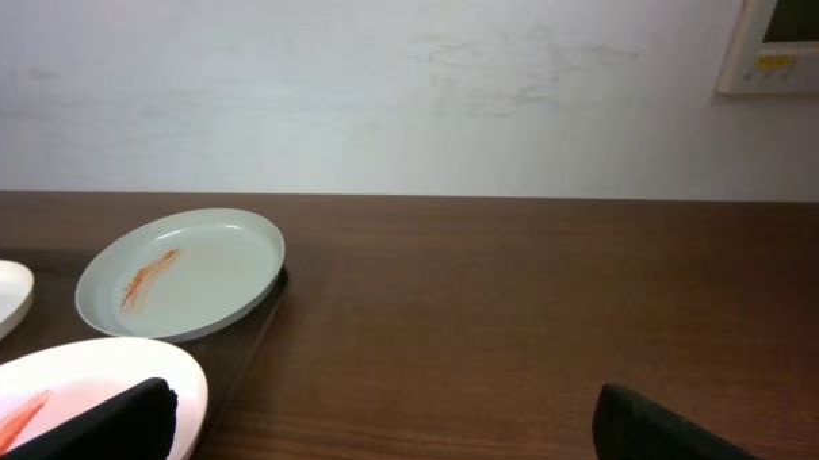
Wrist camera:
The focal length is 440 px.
Query: Advance the TCP 20 in along its approach direction: would it remain short of the back plate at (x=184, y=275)? (Y/N)
Result: N
Query: How far do I shift left or right to line up with the back plate?
Result: Left by 7.9 in
